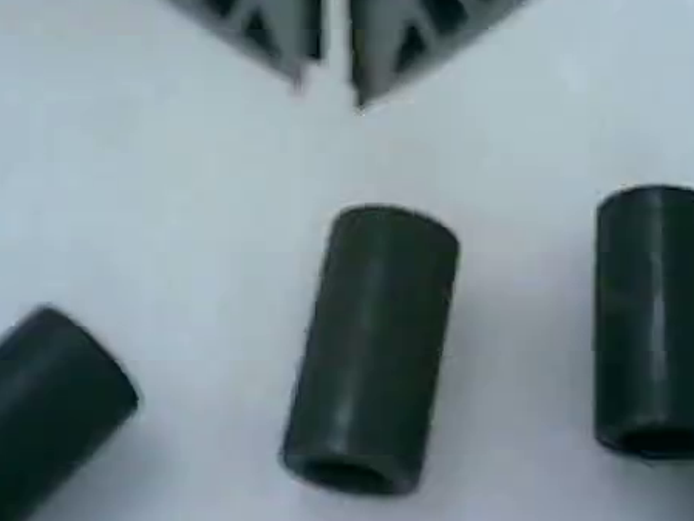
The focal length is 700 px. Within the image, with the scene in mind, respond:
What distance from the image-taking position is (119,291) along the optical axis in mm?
242

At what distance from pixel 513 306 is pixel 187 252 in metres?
0.11

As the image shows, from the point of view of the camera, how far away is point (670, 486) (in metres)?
0.23

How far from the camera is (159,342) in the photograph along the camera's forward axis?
0.24m

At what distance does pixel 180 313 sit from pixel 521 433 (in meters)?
0.12

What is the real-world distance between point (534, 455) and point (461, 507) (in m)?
0.03

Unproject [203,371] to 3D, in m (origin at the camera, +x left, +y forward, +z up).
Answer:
(0.050, 0.245, -0.039)

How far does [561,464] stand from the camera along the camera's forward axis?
23.2 cm

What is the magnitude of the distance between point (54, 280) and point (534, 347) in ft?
0.53

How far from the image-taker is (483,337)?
8.83 inches

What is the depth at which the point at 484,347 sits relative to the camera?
0.23 metres

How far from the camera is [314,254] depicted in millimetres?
228

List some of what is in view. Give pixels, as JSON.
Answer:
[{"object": "sleeves", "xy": [367, 347]}]

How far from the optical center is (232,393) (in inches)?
9.67

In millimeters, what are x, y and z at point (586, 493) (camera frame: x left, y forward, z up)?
(-83, 233, -81)
